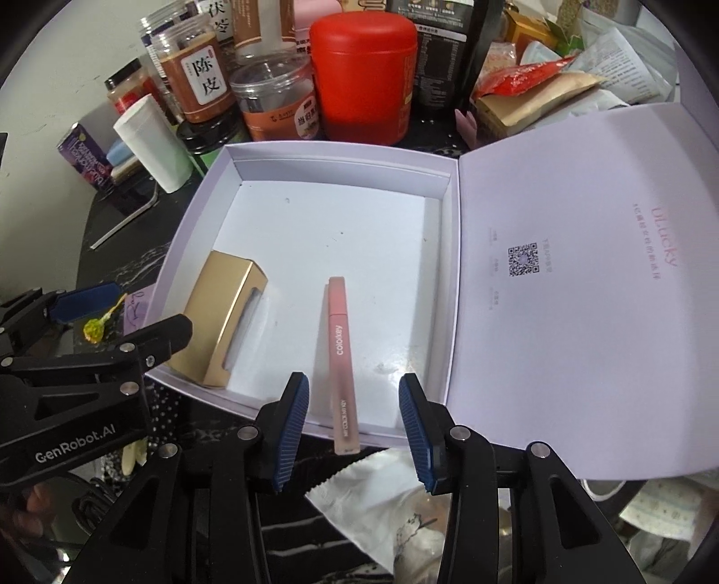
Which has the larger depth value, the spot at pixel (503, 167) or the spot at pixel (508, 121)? The spot at pixel (508, 121).
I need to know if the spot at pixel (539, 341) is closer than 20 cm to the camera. Yes.
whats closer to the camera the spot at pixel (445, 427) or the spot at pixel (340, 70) The spot at pixel (445, 427).
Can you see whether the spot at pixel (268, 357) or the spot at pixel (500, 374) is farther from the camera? The spot at pixel (268, 357).
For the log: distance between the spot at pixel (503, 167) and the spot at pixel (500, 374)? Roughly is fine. 14 cm.
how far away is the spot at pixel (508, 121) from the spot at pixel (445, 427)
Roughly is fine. 28 cm.
